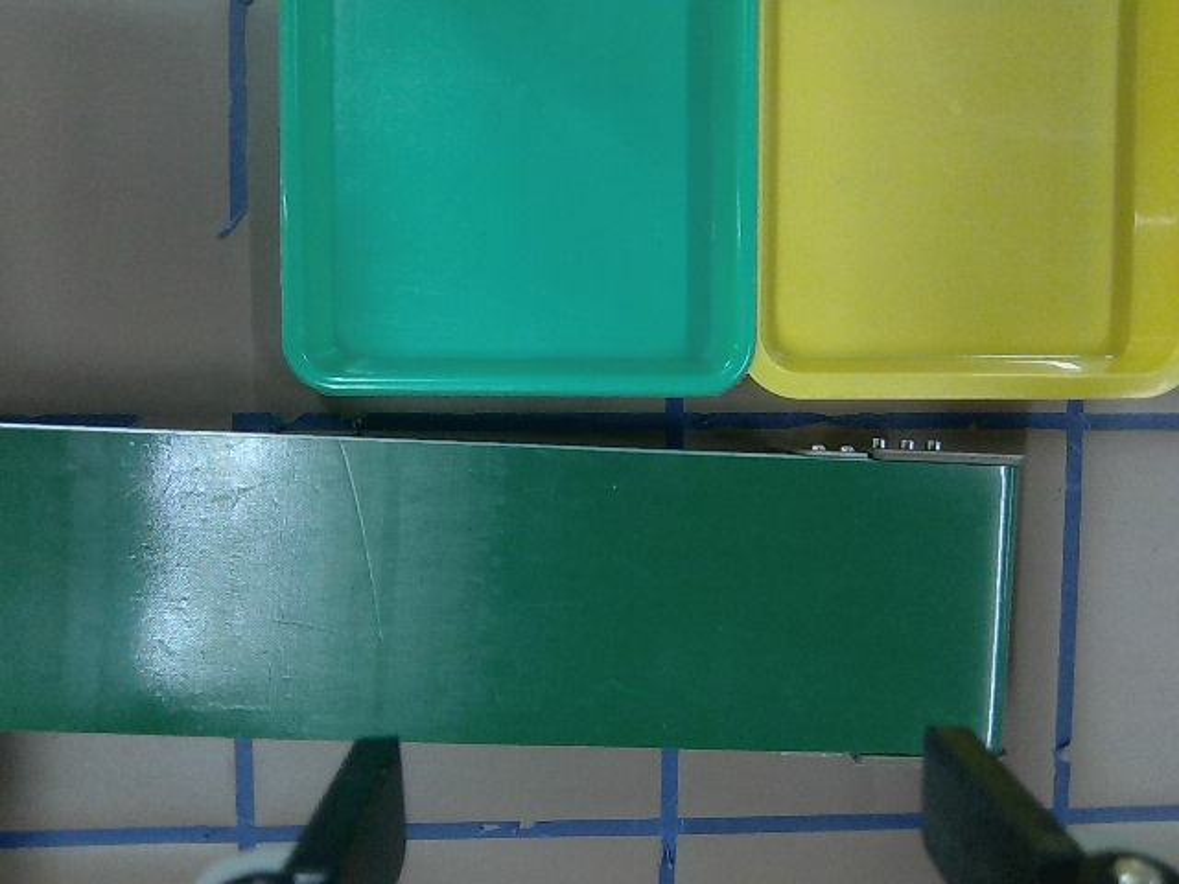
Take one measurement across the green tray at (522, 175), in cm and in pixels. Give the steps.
Real span ≈ 24.8 cm
Edge pixels: (282, 197), (756, 197)
Apparent span = 756 - 282 = 474 px
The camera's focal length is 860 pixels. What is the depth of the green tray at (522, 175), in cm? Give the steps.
Depth = focal length * real span / apparent span = 860 * 24.8 / 474 = 45.0 cm
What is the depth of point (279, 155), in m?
0.471
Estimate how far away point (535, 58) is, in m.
0.470
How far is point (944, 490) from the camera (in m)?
0.426
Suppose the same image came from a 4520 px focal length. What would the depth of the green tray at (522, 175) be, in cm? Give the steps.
Depth = focal length * real span / apparent span = 4520 * 24.8 / 474 = 236.5 cm
